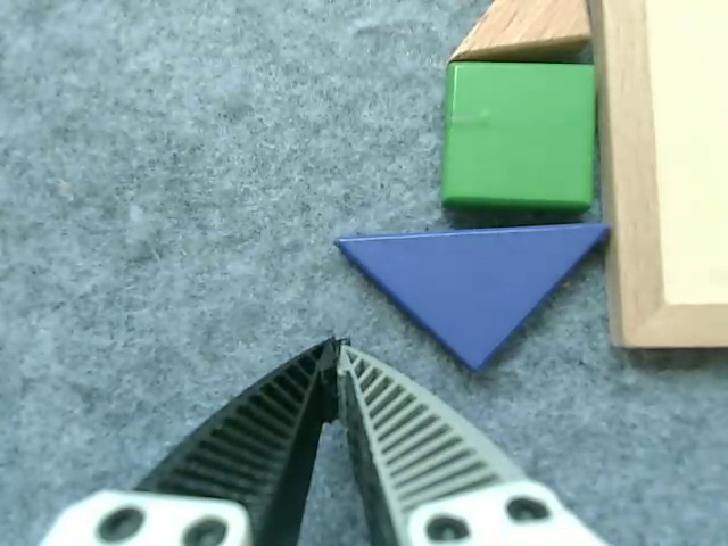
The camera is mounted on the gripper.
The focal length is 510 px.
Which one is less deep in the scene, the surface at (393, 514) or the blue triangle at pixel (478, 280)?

The surface at (393, 514) is in front.

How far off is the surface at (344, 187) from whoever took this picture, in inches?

Maybe 5 in.

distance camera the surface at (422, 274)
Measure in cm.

Maybe 12 cm.

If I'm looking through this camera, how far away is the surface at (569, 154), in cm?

Roughly 12 cm.

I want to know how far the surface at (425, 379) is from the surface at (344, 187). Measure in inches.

That's roughly 2 in.

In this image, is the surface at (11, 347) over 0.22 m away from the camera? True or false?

False.

